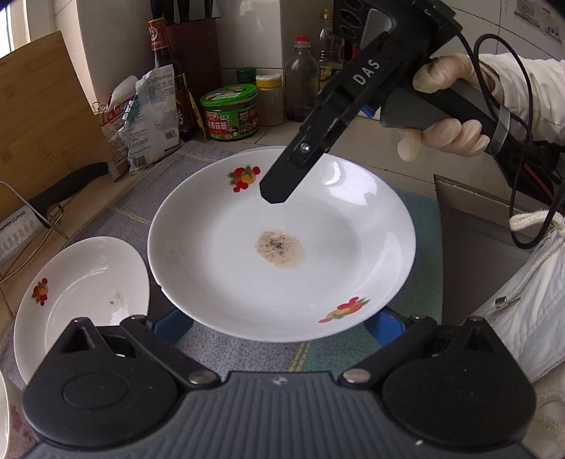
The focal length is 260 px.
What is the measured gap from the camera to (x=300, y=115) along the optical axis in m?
0.47

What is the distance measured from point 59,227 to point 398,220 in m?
0.44

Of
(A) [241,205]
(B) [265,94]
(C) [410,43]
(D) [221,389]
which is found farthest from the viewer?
(B) [265,94]

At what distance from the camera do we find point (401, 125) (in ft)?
0.55

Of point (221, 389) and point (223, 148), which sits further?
point (223, 148)

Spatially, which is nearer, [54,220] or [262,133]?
[54,220]

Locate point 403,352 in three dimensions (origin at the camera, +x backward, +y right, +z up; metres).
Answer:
(-0.069, 0.038, -0.036)

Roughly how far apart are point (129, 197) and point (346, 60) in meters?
0.52

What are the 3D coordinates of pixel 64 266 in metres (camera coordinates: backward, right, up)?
(-0.219, -0.241, -0.034)

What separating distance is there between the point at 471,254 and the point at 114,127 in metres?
0.73

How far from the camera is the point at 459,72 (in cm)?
12.8

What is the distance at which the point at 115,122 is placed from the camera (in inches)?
13.83

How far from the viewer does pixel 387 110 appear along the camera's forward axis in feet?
0.54

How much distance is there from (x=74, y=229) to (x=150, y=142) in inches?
7.10

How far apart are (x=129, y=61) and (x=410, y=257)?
544 millimetres

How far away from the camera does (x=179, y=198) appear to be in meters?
0.18

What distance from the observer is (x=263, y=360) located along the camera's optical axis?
182 mm

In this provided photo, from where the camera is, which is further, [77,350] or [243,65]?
[243,65]

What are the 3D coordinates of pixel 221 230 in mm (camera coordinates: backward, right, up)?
(-191, -44, 4)

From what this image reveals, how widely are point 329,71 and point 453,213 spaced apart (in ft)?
1.23

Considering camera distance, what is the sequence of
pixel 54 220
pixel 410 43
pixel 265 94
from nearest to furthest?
pixel 410 43 < pixel 54 220 < pixel 265 94

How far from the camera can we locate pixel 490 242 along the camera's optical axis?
42.5cm

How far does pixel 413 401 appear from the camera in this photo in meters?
0.05
